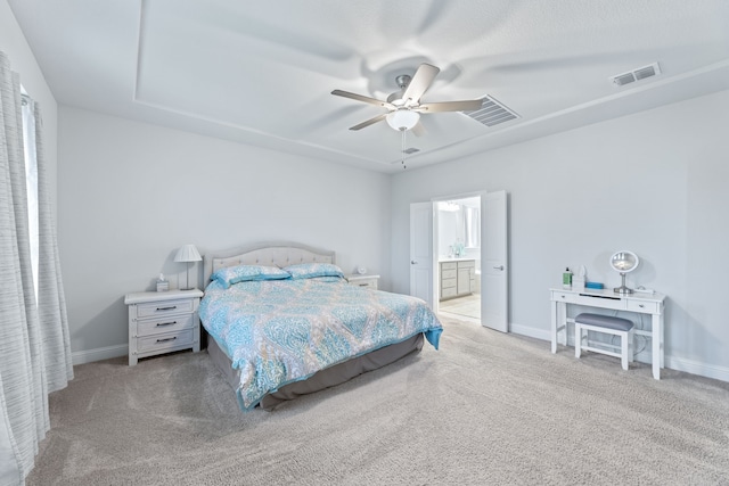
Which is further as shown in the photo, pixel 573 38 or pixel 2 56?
pixel 573 38

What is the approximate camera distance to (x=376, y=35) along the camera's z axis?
2141 millimetres

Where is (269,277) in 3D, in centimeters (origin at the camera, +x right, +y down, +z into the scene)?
(-126, 45, 406)

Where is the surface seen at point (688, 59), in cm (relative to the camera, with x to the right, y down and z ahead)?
(253, -143, 241)

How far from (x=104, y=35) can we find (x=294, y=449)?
309cm

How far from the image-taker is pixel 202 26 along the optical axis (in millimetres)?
2088

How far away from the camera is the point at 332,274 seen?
4621mm

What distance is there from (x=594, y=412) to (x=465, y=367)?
109 centimetres

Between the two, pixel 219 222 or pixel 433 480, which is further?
pixel 219 222

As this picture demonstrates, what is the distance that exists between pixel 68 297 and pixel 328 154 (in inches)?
143

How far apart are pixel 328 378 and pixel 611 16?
3.31 meters

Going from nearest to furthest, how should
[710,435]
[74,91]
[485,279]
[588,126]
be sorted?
[710,435] → [74,91] → [588,126] → [485,279]

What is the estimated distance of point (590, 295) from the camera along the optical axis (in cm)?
331

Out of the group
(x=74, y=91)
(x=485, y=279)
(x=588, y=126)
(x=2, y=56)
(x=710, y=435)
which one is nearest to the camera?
(x=2, y=56)

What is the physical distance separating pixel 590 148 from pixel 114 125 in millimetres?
5542

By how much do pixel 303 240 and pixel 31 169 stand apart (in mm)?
3160

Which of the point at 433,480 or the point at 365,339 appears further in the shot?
the point at 365,339

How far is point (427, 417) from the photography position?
2.26m

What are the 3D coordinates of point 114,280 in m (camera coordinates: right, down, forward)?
(-2.83, 0.43, 3.49)

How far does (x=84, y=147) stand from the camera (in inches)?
132

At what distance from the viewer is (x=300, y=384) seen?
250cm

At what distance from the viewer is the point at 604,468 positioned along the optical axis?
5.75 ft

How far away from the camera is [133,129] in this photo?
3.61 meters
